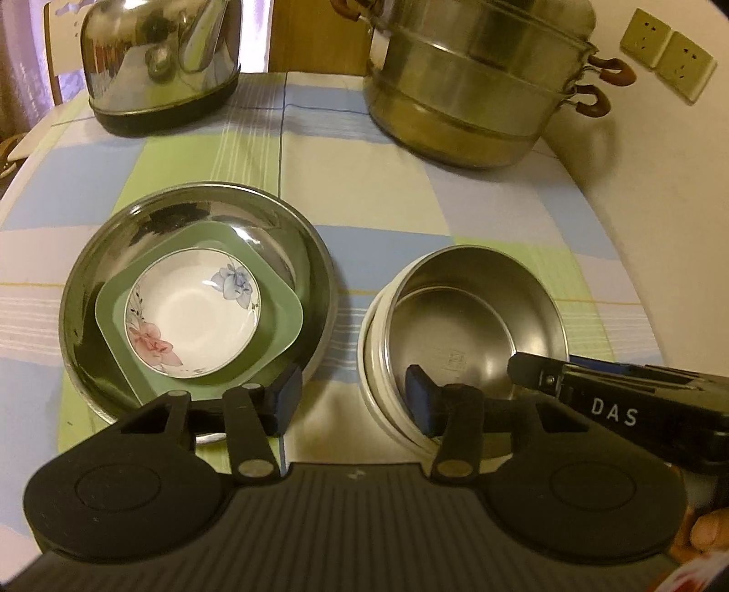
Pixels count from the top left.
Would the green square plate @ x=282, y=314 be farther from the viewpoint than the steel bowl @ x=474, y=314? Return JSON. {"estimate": true}
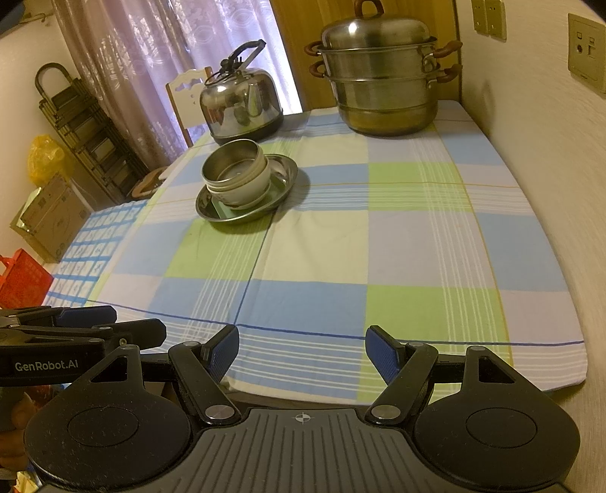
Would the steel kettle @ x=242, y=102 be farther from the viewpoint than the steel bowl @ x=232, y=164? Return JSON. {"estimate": true}
